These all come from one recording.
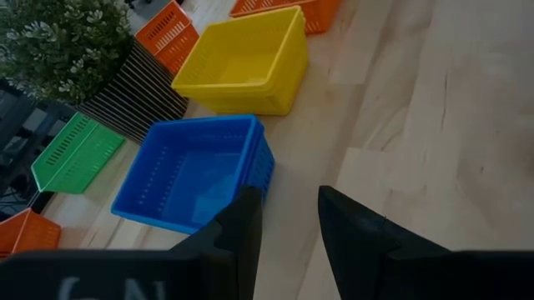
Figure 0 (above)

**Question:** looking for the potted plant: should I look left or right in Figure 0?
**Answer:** Left

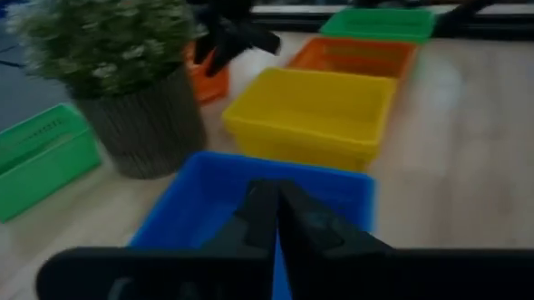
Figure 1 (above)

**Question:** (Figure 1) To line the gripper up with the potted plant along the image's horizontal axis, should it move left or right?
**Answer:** Left

